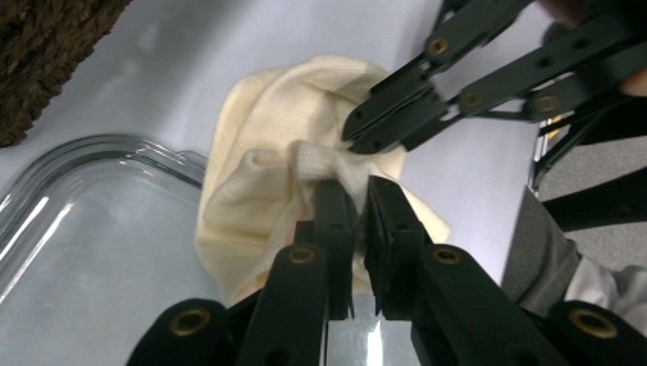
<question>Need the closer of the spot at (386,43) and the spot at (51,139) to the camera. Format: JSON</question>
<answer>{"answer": "spot at (51,139)"}</answer>
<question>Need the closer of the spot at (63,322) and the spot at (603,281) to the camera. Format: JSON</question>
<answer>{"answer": "spot at (63,322)"}</answer>
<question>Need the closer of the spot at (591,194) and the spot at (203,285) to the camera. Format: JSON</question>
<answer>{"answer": "spot at (203,285)"}</answer>
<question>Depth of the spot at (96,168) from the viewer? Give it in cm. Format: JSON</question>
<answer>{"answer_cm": 11.4}</answer>
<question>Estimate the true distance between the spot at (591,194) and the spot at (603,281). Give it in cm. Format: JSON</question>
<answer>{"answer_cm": 12.5}</answer>
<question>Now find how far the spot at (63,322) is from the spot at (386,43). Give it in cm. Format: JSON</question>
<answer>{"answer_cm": 18.2}</answer>
